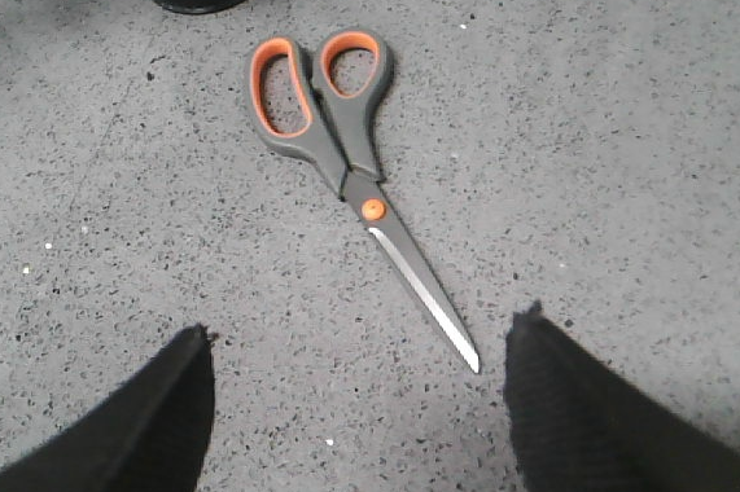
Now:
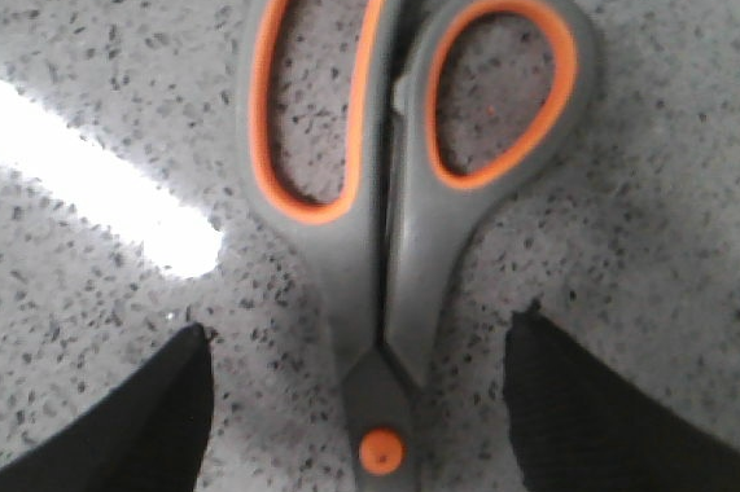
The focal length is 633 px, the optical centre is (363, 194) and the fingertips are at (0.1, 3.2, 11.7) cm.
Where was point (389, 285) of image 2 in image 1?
[341, 141]
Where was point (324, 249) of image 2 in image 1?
[306, 139]
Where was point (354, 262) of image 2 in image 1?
[321, 137]
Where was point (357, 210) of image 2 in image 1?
[315, 122]
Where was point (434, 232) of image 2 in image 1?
[349, 113]
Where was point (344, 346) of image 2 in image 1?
[333, 172]
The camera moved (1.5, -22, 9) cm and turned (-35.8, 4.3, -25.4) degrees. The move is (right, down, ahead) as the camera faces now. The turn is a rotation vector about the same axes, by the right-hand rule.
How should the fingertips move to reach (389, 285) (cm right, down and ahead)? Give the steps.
Same point in image 1: (341, 141)
Lens distortion: small
Without the rotation = (341, 141) rotated by (35.8, -4.3, 25.4) degrees = (420, -352)
Disparity in y = -352 − 285 = -637 px
Pixels from centre = -352 − 194 = -546 px
Depth = (focal length × move down − pixels from centre × move ahead) ÷ disparity = (633 × (-22) − (-546) × 9) ÷ (-637) = (-13926 − (-4914)) ÷ (-637) = -9012 ÷ (-637) = 14.1 cm
Right of the camera = (x − centre x) × depth ÷ focal length = (389 − 363) × 14.1 ÷ 633 = 0.6 cm
Down from the camera = (y − centre y) × depth ÷ focal length = (285 − 194) × 14.1 ÷ 633 = 2.0 cm
Offset = (right, down, depth) − fingertips = (0.6, 2.0, 14.1) − (0.1, 3.2, 11.7) = (0.5, -1.2, 2.4) cm
Would closing now pinch that exact spot? no
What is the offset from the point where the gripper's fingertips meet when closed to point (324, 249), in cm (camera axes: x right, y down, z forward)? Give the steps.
Same point in image 1: (306, 139)
Lens distortion: small
Without the rotation = (306, 139) rotated by (35.8, -4.3, 25.4) degrees = (379, -381)
Disparity in y = -381 − 249 = -630 px
Pixels from centre = -381 − 194 = -575 px
Depth = (focal length × move down − pixels from centre × move ahead) ÷ disparity = (633 × (-22) − (-575) × 9) ÷ (-630) = (-13926 − (-5175)) ÷ (-630) = -8751 ÷ (-630) = 13.9 cm
Right of the camera = (x − centre x) × depth ÷ focal length = (324 − 363) × 13.9 ÷ 633 = -0.9 cm
Down from the camera = (y − centre y) × depth ÷ focal length = (249 − 194) × 13.9 ÷ 633 = 1.2 cm
Offset = (right, down, depth) − fingertips = (-0.9, 1.2, 13.9) − (0.1, 3.2, 11.7) = (-1.0, -2.0, 2.2) cm
Would closing now pinch that exact spot? no
